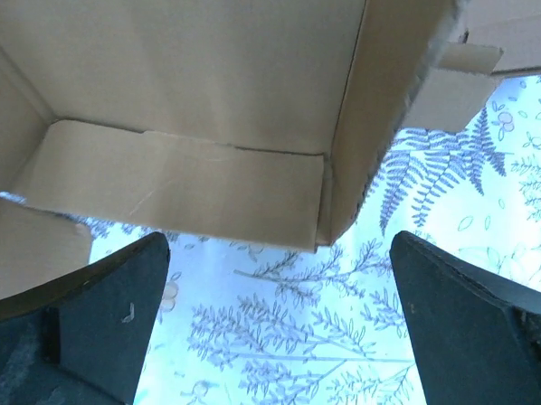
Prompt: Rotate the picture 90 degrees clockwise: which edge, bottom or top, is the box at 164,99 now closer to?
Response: Top

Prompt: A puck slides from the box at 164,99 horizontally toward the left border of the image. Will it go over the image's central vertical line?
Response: No

